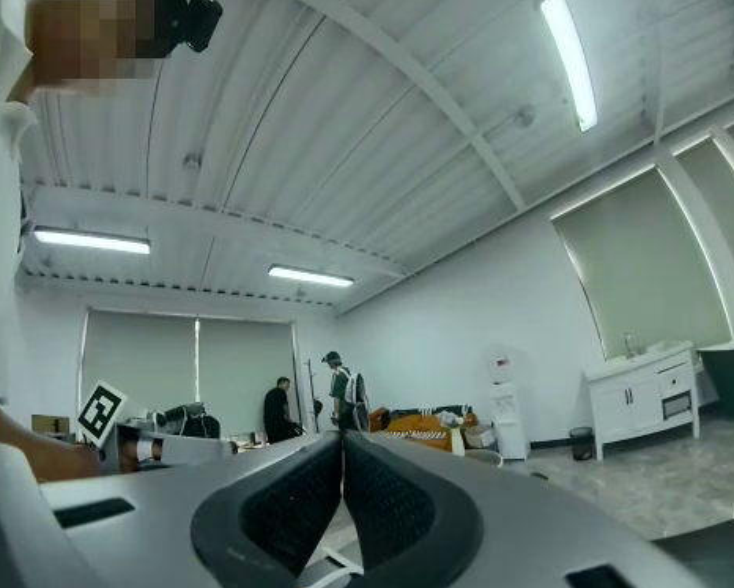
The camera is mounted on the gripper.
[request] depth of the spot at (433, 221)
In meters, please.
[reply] approx. 2.862 m
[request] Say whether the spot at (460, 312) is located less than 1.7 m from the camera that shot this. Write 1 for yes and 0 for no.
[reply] 0
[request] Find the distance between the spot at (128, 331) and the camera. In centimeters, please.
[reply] approx. 248.7 cm
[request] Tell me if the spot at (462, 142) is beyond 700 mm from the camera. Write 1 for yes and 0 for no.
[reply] 1
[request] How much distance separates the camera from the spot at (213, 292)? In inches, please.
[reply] approx. 136.0 in
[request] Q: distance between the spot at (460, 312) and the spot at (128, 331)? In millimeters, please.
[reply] approx. 4835 mm
